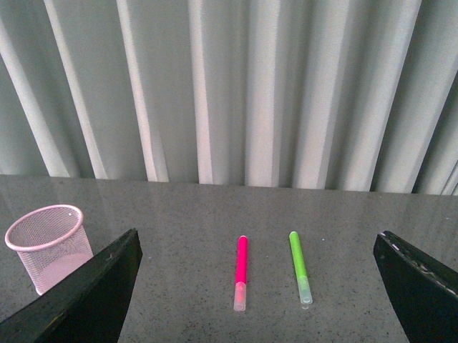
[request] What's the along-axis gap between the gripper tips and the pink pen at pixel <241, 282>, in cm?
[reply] 19.9 cm
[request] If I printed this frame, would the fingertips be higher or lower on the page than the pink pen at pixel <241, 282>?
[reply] higher
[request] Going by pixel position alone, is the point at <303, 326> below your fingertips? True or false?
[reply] true
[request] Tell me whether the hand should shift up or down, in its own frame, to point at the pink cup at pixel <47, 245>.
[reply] down
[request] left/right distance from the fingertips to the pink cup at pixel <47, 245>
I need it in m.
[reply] 0.216 m to the left
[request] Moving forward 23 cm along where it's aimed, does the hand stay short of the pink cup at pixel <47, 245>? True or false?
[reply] false
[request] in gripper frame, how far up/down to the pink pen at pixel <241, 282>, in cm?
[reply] 26.7 cm down
